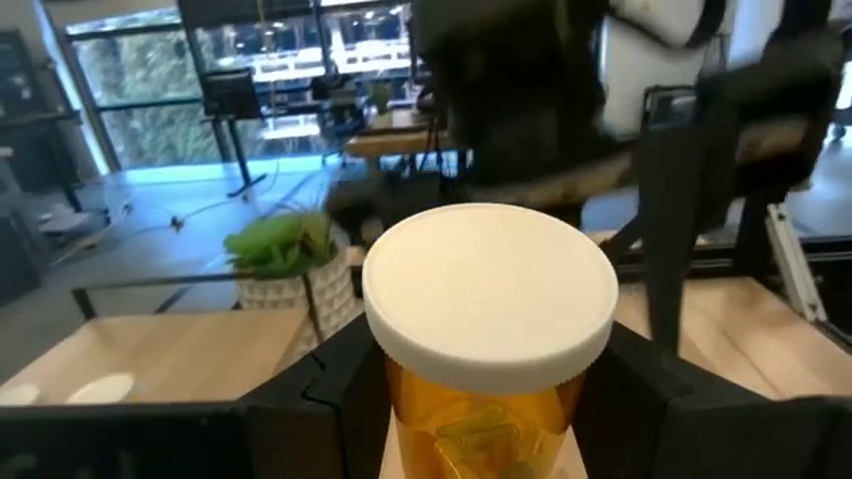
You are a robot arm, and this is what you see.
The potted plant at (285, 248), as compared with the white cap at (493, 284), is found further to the left in the image.
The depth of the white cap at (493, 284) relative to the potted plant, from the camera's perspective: closer.
